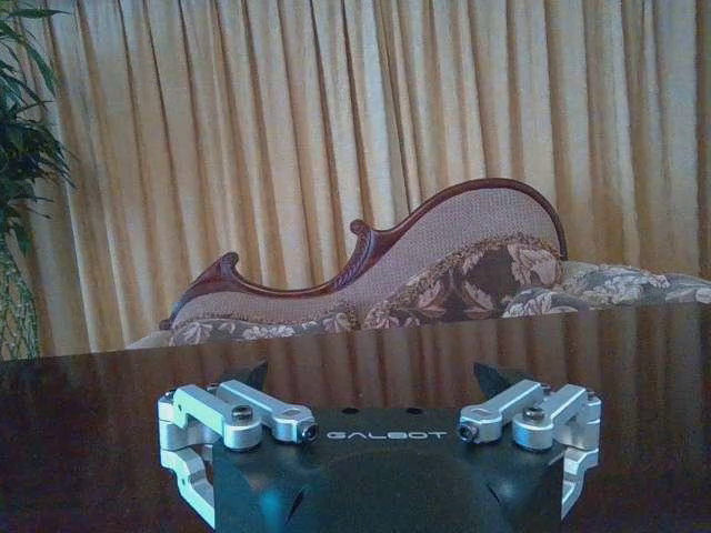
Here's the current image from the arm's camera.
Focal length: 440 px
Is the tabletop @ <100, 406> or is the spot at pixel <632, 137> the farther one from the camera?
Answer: The spot at pixel <632, 137>.
